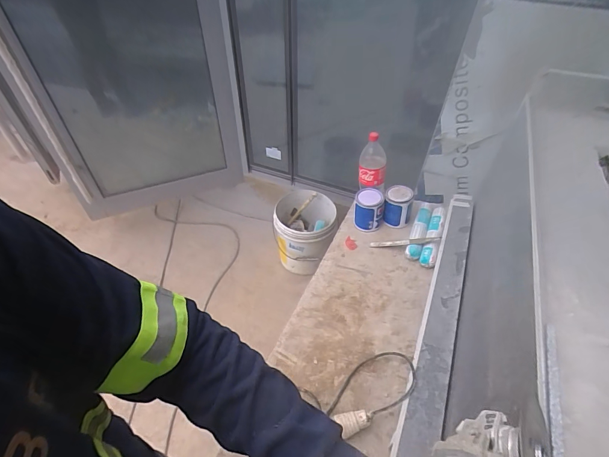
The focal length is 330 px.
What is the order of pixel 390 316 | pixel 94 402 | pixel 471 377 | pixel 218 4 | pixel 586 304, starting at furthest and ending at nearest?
pixel 218 4 > pixel 390 316 > pixel 471 377 > pixel 586 304 > pixel 94 402

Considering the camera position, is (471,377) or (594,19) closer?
(471,377)

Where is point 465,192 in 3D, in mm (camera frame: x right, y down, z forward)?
(683, -152, 1420)

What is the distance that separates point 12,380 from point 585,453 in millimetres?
558

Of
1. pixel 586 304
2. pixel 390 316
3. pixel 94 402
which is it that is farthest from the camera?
pixel 390 316

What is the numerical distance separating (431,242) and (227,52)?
127.5cm

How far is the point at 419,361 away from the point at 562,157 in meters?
0.631

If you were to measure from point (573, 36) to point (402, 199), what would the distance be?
0.734 m

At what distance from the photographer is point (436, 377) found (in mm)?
793

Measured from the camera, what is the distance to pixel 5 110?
188.2 cm

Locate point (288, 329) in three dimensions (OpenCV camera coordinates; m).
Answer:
(-0.046, 0.295, 0.973)

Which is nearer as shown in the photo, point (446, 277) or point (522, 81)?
point (446, 277)

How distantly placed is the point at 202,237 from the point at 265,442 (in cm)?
188.6

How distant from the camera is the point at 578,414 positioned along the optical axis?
41.7 cm

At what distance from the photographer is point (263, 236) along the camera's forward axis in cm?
198.5

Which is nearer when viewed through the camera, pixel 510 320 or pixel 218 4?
pixel 510 320

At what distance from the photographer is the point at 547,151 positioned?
861mm

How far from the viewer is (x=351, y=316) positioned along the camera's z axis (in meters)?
0.984

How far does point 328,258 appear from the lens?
45.58 inches

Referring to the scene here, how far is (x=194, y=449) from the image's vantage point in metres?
1.234

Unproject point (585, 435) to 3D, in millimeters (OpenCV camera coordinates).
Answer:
(336, 247, 400)

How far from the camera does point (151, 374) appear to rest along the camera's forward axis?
0.305 meters

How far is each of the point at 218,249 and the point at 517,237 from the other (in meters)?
1.557
